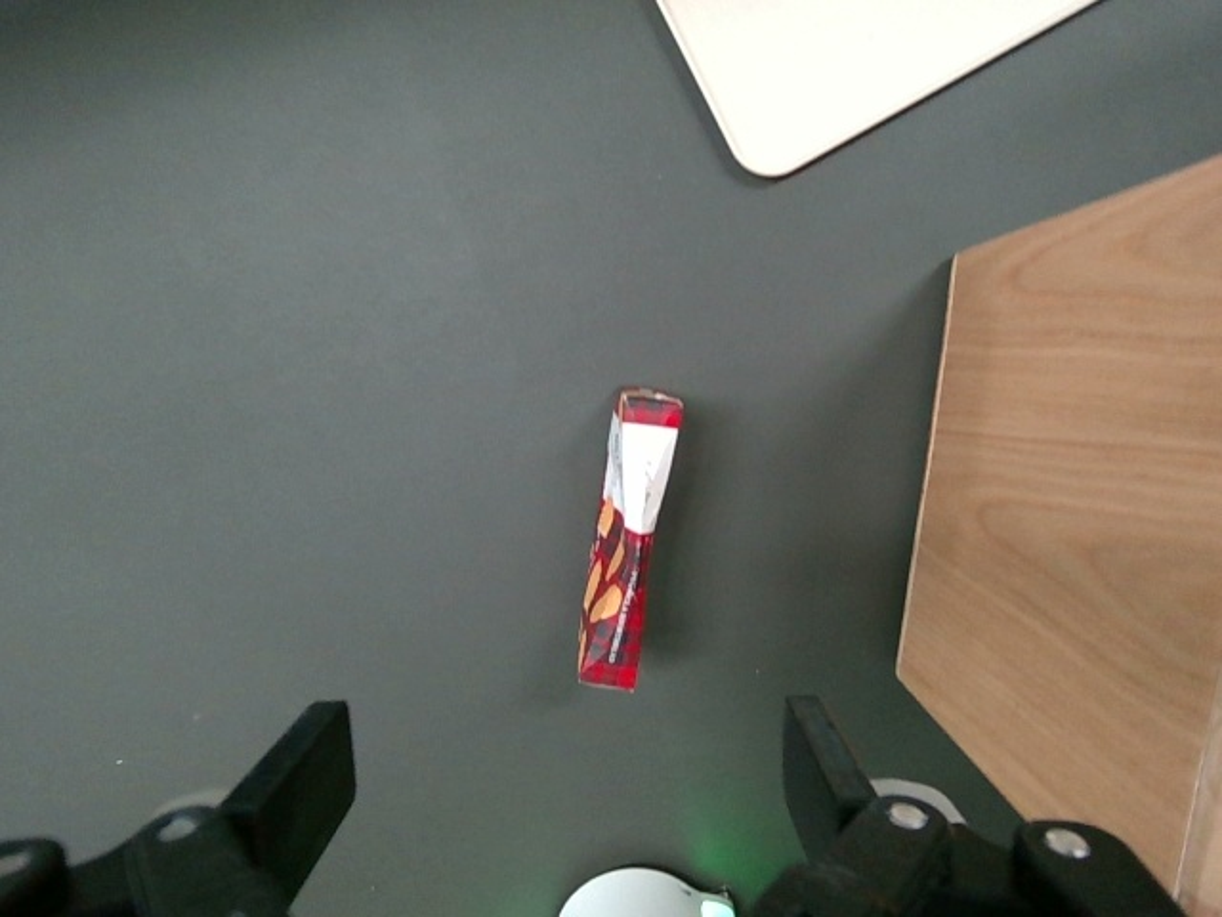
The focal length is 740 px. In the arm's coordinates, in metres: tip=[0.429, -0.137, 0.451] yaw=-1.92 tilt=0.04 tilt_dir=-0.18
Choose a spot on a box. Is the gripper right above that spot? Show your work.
Box: pixel (1072, 554)
Going straight down, the gripper lands at: (602, 464)
Offset right in the picture ~ 0.260 m
Offset up in the picture ~ -0.025 m
Picture right, in the arm's axes = (cos(yaw), sin(yaw)) = (cos(-1.92), sin(-1.92)) = (-0.342, -0.940)
Picture up, in the arm's axes = (-sin(yaw), cos(yaw)) = (0.940, -0.342)
Move = offset right * picture right + offset up * picture up = 0.260 * (-0.342, -0.940) + (-0.025) * (0.940, -0.342) = (-0.112, -0.236) m
Goal = tip + move = (0.429, -0.137) + (-0.112, -0.236) = (0.317, -0.373) m
Length of the move = sqrt((-0.112)**2 + (-0.236)**2) = 0.261 m
Lined up (within 0.02 m)? 0.261 >= 0.02, so no
